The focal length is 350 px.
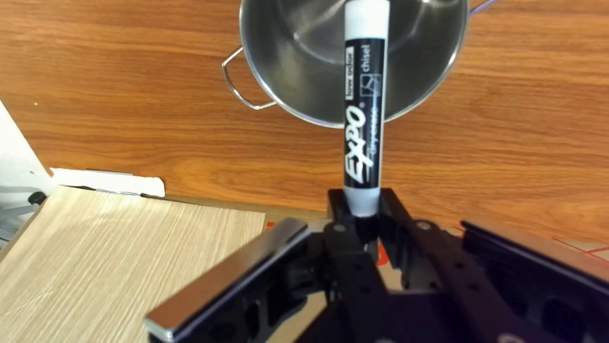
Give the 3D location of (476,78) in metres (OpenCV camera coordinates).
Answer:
(0.110, -0.060, 0.225)

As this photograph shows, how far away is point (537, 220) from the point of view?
30.1 cm

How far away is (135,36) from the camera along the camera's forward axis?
0.238m

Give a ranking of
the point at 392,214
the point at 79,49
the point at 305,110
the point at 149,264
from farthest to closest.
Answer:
1. the point at 149,264
2. the point at 79,49
3. the point at 305,110
4. the point at 392,214

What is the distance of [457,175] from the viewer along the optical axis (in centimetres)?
28.0

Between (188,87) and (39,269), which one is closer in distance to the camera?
(188,87)

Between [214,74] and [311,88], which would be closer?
[311,88]

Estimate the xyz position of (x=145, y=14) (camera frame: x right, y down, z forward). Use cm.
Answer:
(-10.3, -10.2, 22.6)

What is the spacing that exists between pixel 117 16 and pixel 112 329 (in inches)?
8.78

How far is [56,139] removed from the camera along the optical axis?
316 millimetres

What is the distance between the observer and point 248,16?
0.157m

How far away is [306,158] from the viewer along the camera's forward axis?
291 millimetres

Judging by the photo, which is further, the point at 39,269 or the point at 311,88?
the point at 39,269

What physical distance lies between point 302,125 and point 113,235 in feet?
0.669

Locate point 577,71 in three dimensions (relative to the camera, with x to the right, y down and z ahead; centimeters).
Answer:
(16.6, -6.1, 21.3)

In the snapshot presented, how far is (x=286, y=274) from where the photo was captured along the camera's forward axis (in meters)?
0.116

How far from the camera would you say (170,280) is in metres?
0.289

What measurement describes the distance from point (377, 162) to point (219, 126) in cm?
16.9

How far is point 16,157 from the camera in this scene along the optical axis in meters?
1.571

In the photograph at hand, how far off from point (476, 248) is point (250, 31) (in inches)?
5.19

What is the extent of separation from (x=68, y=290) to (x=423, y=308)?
11.79 inches

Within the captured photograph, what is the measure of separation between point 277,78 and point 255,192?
0.523 ft

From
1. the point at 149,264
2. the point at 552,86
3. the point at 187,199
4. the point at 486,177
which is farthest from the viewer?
the point at 187,199
